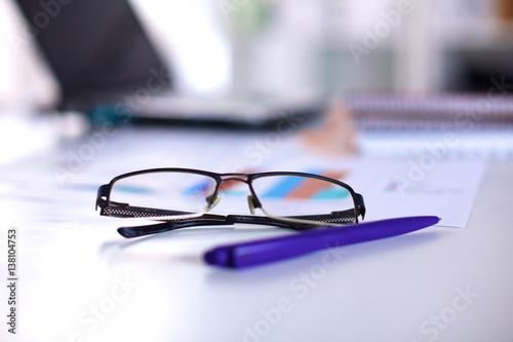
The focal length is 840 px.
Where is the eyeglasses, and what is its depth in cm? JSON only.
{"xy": [211, 187], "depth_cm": 44.6}
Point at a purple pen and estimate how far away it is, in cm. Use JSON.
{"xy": [313, 240], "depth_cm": 37.0}
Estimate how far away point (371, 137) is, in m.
0.616
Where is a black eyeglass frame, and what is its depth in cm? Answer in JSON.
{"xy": [211, 200], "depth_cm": 43.1}
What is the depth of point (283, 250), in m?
0.364
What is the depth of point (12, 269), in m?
0.375
